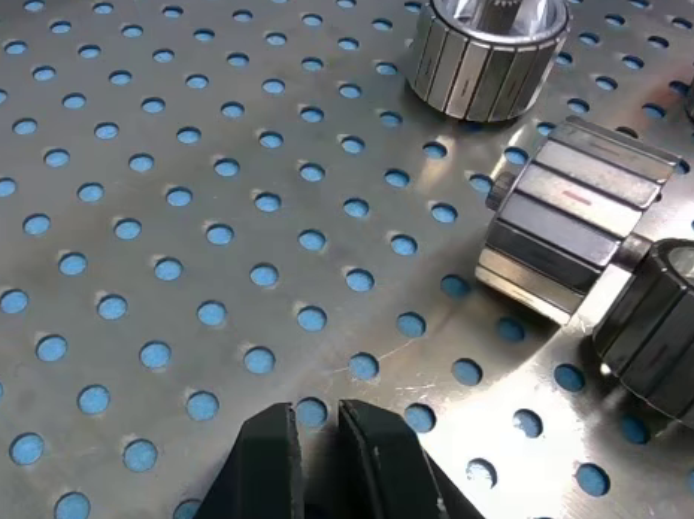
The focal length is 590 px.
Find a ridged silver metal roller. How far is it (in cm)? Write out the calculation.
Location: (491, 35)
Opposite edges: (417, 30), (552, 62)
Span in the image = √((552 - 417)² + (62 - 30)²) = 139 px
True span ≈ 3.5 cm
Distance = focal length × true span / span in the image = 590 × 3.5 / 139 = 14.9 cm
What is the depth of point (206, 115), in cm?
15.9
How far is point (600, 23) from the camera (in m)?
0.184
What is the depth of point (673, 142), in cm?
15.9
